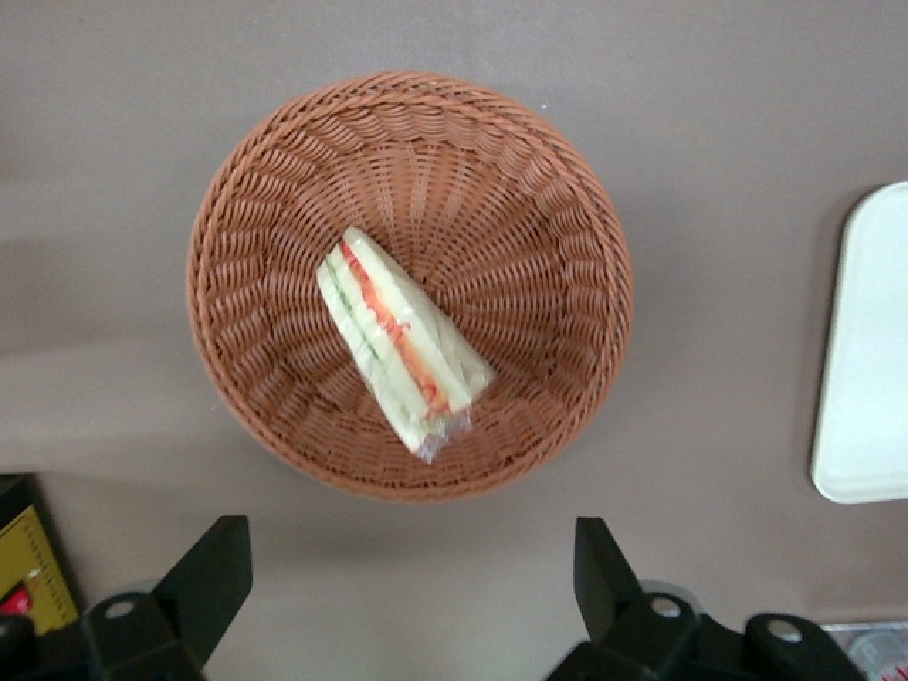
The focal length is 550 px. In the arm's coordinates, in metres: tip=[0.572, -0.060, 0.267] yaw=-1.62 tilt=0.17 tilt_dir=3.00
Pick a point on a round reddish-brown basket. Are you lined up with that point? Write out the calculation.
Round reddish-brown basket: at (568, 284)
Spot straight below the gripper: (439, 342)
Error right in the picture ≈ 0.088 m
Error up in the picture ≈ 0.015 m
Picture right, in the arm's axes = (cos(yaw), sin(yaw)) = (cos(-1.62), sin(-1.62)) = (-0.049, -0.999)
Picture up, in the arm's axes = (-sin(yaw), cos(yaw)) = (0.999, -0.049)
Move = error right × picture right + error up × picture up = 0.088 × (-0.049, -0.999) + 0.015 × (0.999, -0.049) = (0.011, -0.089) m
Target = tip + move = (0.572, -0.060) + (0.011, -0.089) = (0.583, -0.149) m
Distance to move = √(0.011² + (-0.089)²) = 0.090 m
Lined up (within 0.02 m)? 0.090 ≥ 0.02, so no
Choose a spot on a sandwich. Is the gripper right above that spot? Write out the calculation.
Sandwich: at (405, 345)
Spot straight below the gripper: (439, 342)
Error right in the picture ≈ -0.021 m
Error up in the picture ≈ -0.002 m
Picture right, in the arm's axes = (cos(yaw), sin(yaw)) = (cos(-1.62), sin(-1.62)) = (-0.049, -0.999)
Picture up, in the arm's axes = (-sin(yaw), cos(yaw)) = (0.999, -0.049)
Move = error right × picture right + error up × picture up = -0.021 × (-0.049, -0.999) + (-0.002) × (0.999, -0.049) = (-0.001, 0.021) m
Target = tip + move = (0.572, -0.060) + (-0.001, 0.021) = (0.571, -0.039) m
Distance to move = √((-0.001)² + 0.021²) = 0.021 m
Lined up (within 0.02 m)? 0.021 ≥ 0.02, so no
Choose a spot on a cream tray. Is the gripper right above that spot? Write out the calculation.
Cream tray: at (866, 355)
Spot straight below the gripper: (439, 342)
Error right in the picture ≈ 0.329 m
Error up in the picture ≈ -0.046 m
Picture right, in the arm's axes = (cos(yaw), sin(yaw)) = (cos(-1.62), sin(-1.62)) = (-0.049, -0.999)
Picture up, in the arm's axes = (-sin(yaw), cos(yaw)) = (0.999, -0.049)
Move = error right × picture right + error up × picture up = 0.329 × (-0.049, -0.999) + (-0.046) × (0.999, -0.049) = (-0.062, -0.326) m
Target = tip + move = (0.572, -0.060) + (-0.062, -0.326) = (0.510, -0.386) m
Distance to move = √((-0.062)² + (-0.326)²) = 0.332 m
Lined up (within 0.02 m)? 0.332 ≥ 0.02, so no
